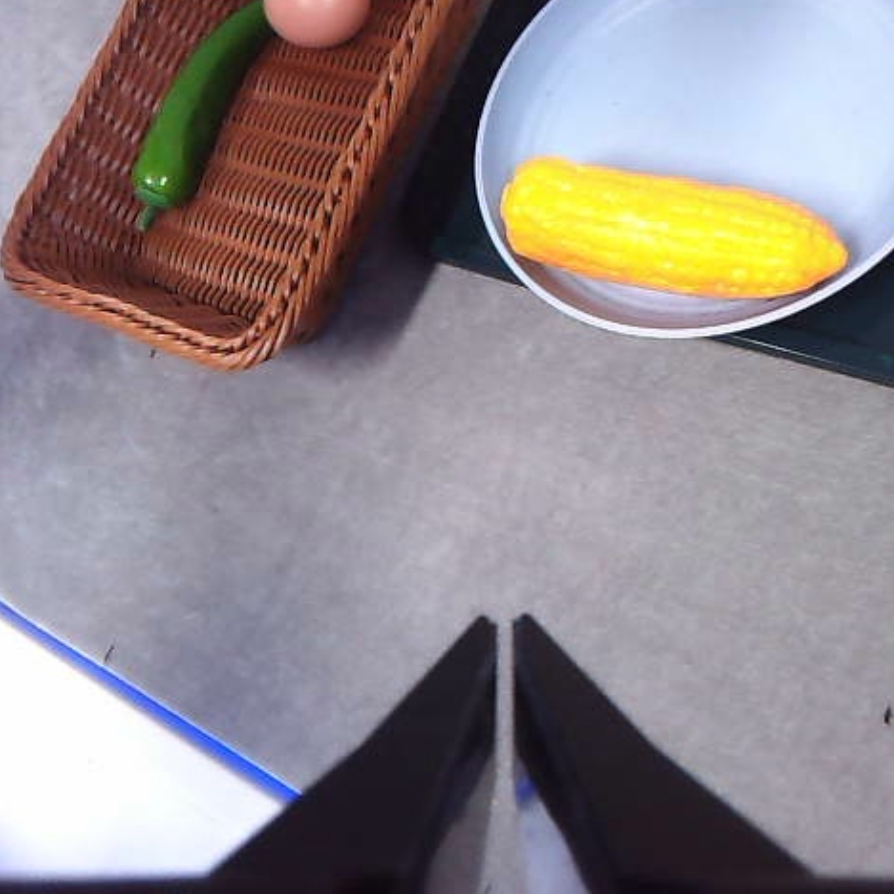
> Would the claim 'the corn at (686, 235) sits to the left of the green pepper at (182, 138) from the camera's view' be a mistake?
yes
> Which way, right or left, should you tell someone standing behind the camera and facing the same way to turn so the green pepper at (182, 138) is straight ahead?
left
